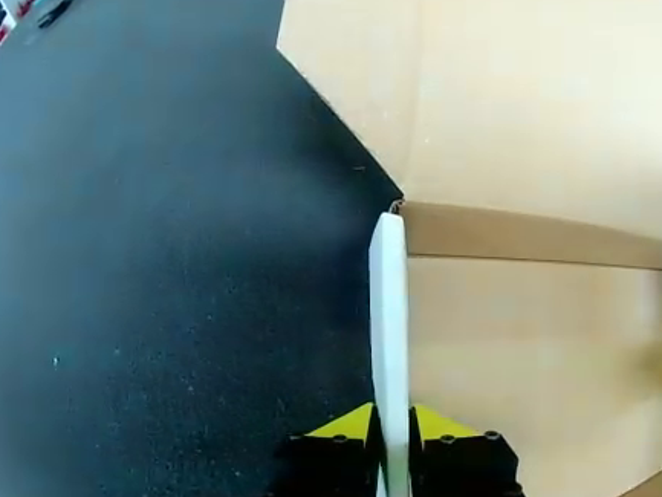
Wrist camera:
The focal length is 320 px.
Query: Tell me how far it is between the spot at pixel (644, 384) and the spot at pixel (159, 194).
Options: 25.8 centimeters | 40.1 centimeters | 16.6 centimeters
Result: 25.8 centimeters
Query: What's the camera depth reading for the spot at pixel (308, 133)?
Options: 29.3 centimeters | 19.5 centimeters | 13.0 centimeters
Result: 13.0 centimeters
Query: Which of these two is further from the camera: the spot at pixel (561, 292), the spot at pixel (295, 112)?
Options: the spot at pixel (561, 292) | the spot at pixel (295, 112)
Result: the spot at pixel (295, 112)
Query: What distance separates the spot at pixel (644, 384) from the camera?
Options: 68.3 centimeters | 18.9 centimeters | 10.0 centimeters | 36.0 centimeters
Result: 10.0 centimeters
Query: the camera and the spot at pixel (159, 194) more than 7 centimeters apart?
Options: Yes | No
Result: Yes
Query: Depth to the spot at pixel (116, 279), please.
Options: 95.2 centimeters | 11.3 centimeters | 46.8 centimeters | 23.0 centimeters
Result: 11.3 centimeters
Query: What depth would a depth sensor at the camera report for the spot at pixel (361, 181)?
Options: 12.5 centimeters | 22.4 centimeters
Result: 12.5 centimeters
